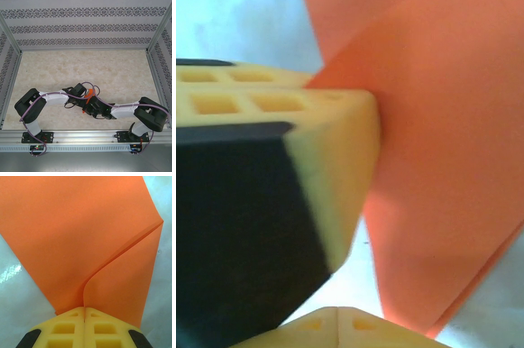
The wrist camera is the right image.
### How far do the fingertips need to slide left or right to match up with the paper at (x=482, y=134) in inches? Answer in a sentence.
My estimate is 1.2 in right.

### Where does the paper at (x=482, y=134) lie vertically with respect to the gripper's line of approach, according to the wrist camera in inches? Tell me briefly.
2.0 in up in the wrist view.

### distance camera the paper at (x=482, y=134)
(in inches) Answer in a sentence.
It's roughly 2.9 in from the lens.

